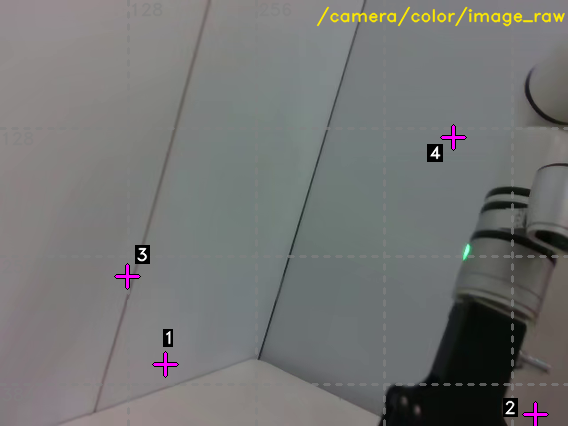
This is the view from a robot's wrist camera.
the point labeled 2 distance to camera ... 108.1 centimeters
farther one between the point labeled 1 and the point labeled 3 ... the point labeled 1
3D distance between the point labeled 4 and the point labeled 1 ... 54.2 centimeters
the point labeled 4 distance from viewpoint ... 84.6 centimeters
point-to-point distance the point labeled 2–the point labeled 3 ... 89.9 centimeters
